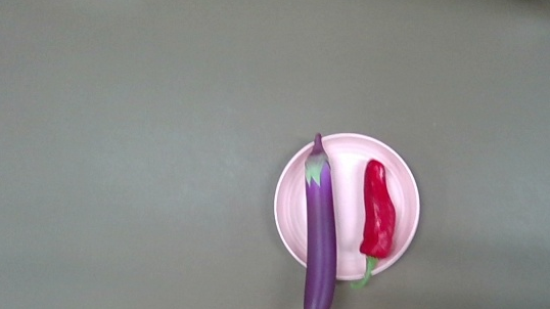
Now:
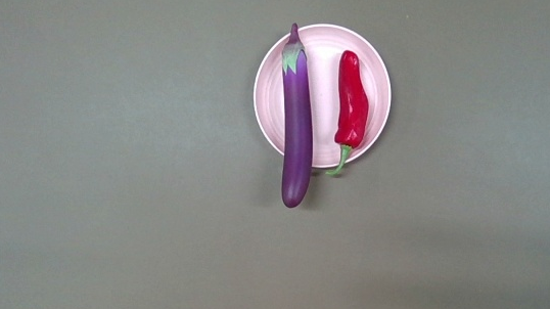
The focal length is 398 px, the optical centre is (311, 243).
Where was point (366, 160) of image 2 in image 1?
[392, 268]
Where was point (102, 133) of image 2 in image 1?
[116, 237]
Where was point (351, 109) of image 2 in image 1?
[377, 220]
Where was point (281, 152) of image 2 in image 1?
[303, 264]
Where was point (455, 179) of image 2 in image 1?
[488, 289]
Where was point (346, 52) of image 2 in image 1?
[371, 161]
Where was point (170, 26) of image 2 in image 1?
[190, 132]
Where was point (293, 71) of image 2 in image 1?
[317, 183]
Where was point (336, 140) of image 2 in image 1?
[362, 250]
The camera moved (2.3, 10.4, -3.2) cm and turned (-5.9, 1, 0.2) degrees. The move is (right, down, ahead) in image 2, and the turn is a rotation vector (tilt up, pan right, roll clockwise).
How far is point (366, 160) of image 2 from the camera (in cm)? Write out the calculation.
Same point in image 1: (392, 268)
Lens distortion: small
Without the rotation = (392, 268) rotated by (5.9, -1, -0.2) degrees = (385, 227)
Shift in y = 227 - 160 = 67 px
Pixels from centre = 227 - 243 = -16 px
Depth = (focal length * move down - pixels from centre * move ahead) / shift = (398 * 10.4 - (-16) * (-3.2)) / 67 = (4139.2 - 51.2) / 67 = 4088 / 67 = 61.0 cm
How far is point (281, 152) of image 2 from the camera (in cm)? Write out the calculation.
Same point in image 1: (303, 264)
Lens distortion: small
Without the rotation = (303, 264) rotated by (5.9, -1, -0.2) degrees = (296, 223)
Shift in y = 223 - 152 = 71 px
Pixels from centre = 223 - 243 = -20 px
Depth = (focal length * move down - pixels from centre * move ahead) / shift = (398 * 10.4 - (-20) * (-3.2)) / 71 = (4139.2 - 64) / 71 = 4075.2 / 71 = 57.4 cm
